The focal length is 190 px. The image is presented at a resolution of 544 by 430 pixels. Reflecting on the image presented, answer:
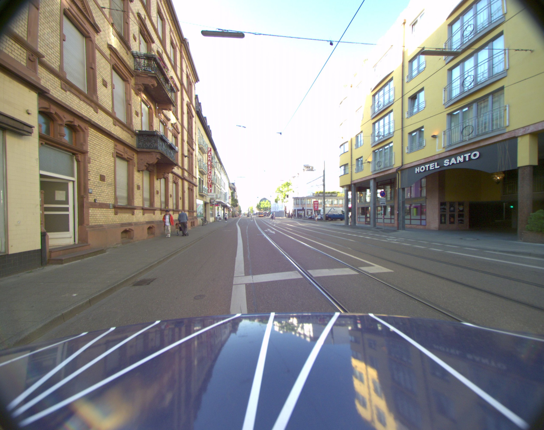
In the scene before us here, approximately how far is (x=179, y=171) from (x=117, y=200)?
8.27 meters

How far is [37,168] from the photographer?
5090 millimetres

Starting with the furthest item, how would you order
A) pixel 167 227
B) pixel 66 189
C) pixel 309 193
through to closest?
pixel 309 193
pixel 167 227
pixel 66 189

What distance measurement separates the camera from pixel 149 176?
36.6ft

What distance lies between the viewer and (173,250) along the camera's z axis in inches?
340

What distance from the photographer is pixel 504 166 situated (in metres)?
9.36

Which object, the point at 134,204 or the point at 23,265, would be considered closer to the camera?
the point at 23,265

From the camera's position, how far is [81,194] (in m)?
6.37

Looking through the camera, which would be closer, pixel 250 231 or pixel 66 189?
pixel 66 189

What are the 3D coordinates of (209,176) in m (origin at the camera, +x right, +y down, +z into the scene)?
(-9.00, -5.81, 27.15)

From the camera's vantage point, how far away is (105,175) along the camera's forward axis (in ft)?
24.4

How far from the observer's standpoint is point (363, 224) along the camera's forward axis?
25.2 meters

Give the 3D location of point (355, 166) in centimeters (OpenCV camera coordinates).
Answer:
(938, -572, 2174)

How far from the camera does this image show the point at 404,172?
15206 millimetres

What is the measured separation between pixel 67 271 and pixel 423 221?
22.1 meters

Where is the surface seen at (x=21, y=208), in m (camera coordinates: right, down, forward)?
(-5.91, -0.21, 4.49)

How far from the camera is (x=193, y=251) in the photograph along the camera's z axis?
9184mm

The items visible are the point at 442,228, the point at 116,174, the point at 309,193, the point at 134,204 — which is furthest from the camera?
the point at 309,193

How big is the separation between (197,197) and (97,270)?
17.6m

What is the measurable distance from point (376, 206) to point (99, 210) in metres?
20.8

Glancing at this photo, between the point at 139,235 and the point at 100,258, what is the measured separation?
3333 millimetres

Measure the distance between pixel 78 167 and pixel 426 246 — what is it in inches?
583

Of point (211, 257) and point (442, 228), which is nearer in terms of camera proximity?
point (211, 257)
